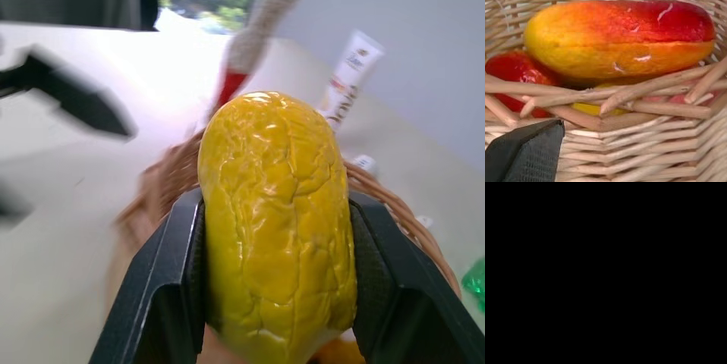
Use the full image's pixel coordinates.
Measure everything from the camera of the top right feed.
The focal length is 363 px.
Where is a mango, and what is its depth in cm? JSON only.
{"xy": [620, 36], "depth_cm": 20.3}
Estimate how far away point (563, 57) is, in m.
0.21
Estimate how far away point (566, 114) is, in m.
0.13
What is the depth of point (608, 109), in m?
0.13
